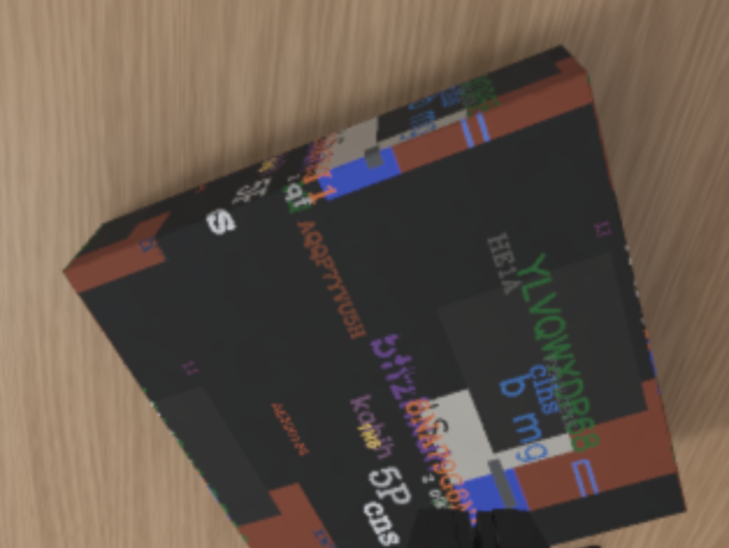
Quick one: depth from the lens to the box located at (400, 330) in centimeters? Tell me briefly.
28.3 centimetres from the camera.

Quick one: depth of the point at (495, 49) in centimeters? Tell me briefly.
28.6 centimetres from the camera.

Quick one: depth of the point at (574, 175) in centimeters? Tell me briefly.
25.5 centimetres from the camera.

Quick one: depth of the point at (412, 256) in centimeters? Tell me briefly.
27.0 centimetres from the camera.

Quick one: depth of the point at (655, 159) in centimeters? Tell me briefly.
30.0 centimetres from the camera.

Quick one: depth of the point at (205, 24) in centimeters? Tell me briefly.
28.7 centimetres from the camera.

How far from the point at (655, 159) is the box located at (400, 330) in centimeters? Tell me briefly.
~12.0 centimetres

